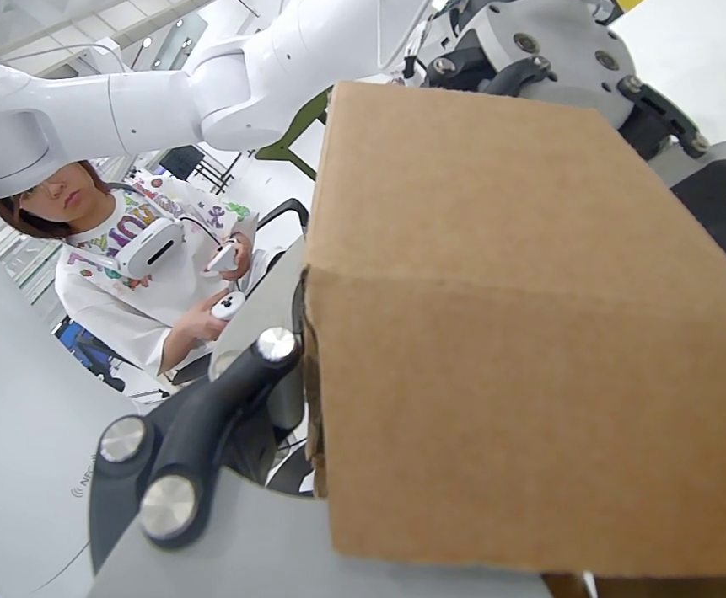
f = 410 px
Which one's nearer, the spot at pixel (458,109) or the spot at pixel (410,531)? Answer in a sentence. I'd say the spot at pixel (410,531).
Identify whichever of the spot at pixel (337,130) and the spot at pixel (98,24) lies farther from the camera. Answer in a sentence. The spot at pixel (98,24) is more distant.
Which one is deeper in the image, the spot at pixel (411,317) or the spot at pixel (363,136)? Tell me briefly. the spot at pixel (363,136)
Distance, the spot at pixel (411,317) to the spot at pixel (363,136) in cm? Tell me briefly. Roughly 5.2 centimeters in a straight line.
Find the distance between the spot at pixel (330,515) and the camera. I need it in cm. Answer in a sentence. It's 6.0 centimeters away.
Please compute the straight-line distance between the spot at pixel (458,109) and the spot at pixel (337,130). I need it in cm. Answer in a sentence. I'd say 3.6 centimeters.
